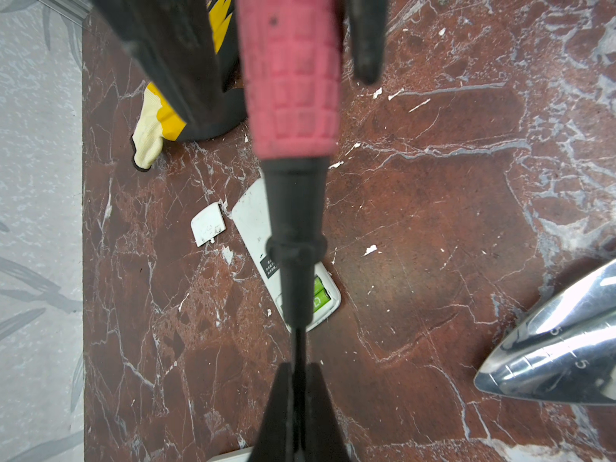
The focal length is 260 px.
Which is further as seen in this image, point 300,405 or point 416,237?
point 416,237

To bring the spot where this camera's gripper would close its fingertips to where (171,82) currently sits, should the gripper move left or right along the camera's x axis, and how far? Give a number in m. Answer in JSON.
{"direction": "left", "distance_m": 0.025}

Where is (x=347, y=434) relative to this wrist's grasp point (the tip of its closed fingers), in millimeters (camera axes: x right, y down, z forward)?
(33, 97, 108)

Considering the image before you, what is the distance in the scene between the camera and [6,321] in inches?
15.73

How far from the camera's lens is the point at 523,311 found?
6.15 inches

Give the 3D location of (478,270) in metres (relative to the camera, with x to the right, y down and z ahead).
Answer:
(0.109, 0.024, 0.168)

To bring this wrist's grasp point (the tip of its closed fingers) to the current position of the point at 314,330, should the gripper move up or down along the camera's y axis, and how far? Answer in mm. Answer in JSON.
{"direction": "down", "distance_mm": 29}

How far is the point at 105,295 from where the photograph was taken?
1.355ft

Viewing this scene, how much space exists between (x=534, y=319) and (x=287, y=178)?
16.2cm

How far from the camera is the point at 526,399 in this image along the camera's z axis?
14.2 cm

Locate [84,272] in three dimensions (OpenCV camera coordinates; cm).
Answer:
(-40.4, 6.9, 45.8)

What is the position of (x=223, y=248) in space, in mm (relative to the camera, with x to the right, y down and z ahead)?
(-94, 18, 285)

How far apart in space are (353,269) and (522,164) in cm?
12.6

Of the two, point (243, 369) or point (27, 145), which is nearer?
point (243, 369)

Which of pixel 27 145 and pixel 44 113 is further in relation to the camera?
pixel 44 113

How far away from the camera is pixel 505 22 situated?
171 mm

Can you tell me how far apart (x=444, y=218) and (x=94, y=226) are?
1.790ft

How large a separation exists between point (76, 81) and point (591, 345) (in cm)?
85.8

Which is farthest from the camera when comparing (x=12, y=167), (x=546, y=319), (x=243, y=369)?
(x=12, y=167)

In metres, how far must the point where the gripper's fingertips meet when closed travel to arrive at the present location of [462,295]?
0.130

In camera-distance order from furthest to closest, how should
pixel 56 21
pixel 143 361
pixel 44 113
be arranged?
pixel 56 21 > pixel 44 113 > pixel 143 361

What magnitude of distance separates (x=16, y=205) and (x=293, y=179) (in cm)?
63.3

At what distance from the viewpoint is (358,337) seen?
0.203 m

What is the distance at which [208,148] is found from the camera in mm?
311

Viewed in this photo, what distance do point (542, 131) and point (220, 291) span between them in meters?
0.292

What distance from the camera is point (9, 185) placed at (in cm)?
43.6

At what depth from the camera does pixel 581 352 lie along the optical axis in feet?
0.431
